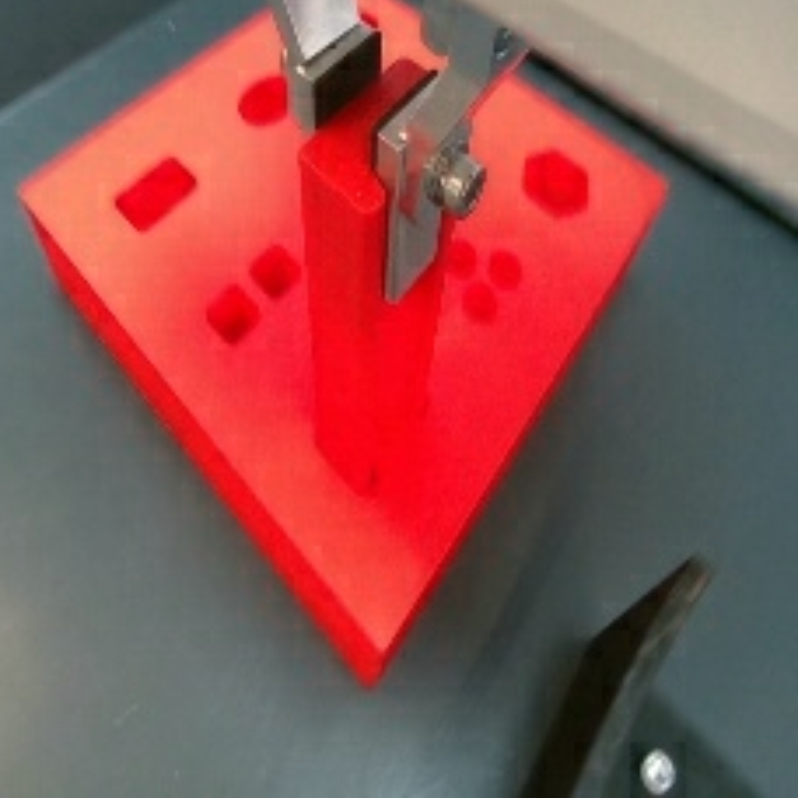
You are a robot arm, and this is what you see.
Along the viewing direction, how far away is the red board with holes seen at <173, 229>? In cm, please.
That's 24.8 cm.
